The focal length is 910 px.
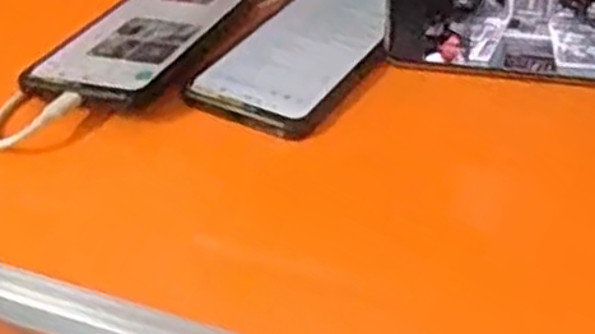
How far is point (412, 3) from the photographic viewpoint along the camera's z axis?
505mm

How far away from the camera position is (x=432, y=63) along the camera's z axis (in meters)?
0.52

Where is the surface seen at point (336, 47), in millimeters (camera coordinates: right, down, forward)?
(25, -74, 558)

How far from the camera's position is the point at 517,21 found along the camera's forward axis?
1.619 ft

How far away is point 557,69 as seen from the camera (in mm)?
500

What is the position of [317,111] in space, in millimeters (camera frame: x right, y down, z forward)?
(11, -30, 483)

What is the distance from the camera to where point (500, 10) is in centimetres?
49.3

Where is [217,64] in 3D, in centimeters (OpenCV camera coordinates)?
(-4.5, -5.9, 52.0)

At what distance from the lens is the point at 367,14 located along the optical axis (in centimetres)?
58.3

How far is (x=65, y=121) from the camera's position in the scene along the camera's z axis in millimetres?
483

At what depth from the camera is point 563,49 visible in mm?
494

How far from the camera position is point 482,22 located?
0.50m
